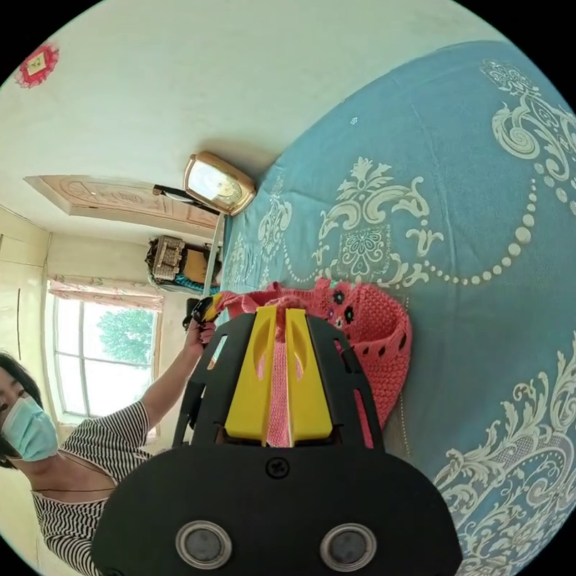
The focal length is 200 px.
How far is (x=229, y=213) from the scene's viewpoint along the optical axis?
44.91 inches

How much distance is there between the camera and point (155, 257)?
83.73 inches

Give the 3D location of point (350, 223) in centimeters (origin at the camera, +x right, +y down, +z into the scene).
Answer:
(12.0, -12.7, 37.0)

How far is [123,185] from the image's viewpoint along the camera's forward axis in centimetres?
112.6

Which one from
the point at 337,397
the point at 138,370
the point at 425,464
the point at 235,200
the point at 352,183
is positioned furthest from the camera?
the point at 138,370

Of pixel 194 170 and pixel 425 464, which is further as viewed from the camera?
pixel 194 170

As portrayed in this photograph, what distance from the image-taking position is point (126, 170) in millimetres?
843

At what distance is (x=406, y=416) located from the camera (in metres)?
0.198

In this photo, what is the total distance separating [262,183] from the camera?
2.773 ft

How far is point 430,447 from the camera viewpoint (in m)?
0.154

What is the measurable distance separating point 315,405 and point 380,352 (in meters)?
0.195

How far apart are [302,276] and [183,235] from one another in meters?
2.156

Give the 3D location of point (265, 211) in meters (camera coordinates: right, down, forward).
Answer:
(-0.085, -0.303, 0.765)

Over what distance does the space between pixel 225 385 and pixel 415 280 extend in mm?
269

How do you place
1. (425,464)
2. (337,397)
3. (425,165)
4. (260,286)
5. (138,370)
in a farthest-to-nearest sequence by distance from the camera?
(138,370) → (260,286) → (425,165) → (425,464) → (337,397)

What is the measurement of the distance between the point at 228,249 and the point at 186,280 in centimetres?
157.9

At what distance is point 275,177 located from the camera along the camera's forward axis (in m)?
0.732

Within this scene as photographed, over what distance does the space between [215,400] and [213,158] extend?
0.981 m

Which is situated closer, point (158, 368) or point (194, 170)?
point (194, 170)

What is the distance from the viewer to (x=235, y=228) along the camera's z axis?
110.6 cm

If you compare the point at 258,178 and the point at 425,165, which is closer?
the point at 425,165

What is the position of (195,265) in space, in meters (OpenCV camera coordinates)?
(-1.185, -0.319, 2.436)

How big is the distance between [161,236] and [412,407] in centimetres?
269.8
